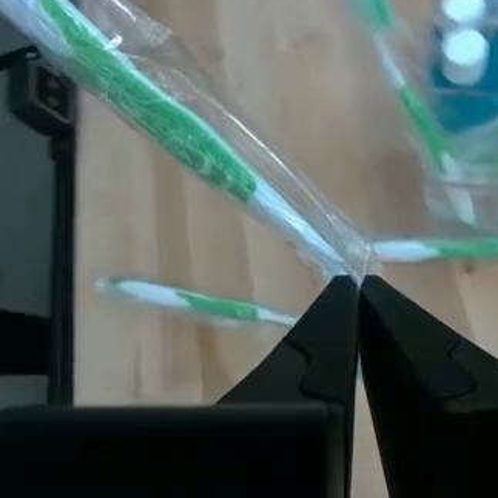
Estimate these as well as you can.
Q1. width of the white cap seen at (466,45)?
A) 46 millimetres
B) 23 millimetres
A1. B) 23 millimetres

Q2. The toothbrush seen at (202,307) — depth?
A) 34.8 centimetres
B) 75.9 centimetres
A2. A) 34.8 centimetres

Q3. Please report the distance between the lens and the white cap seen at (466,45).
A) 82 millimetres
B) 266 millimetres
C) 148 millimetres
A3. B) 266 millimetres

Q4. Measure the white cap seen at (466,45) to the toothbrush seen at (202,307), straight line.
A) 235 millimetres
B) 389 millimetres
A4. A) 235 millimetres

